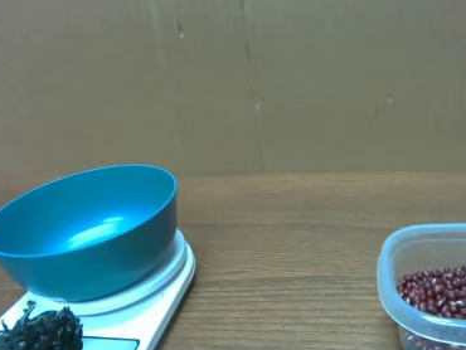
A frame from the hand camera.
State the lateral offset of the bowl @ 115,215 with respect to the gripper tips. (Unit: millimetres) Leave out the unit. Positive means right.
-184
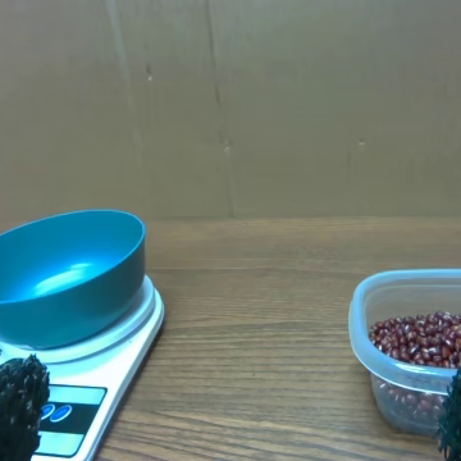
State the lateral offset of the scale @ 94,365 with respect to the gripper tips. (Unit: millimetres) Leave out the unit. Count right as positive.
-132
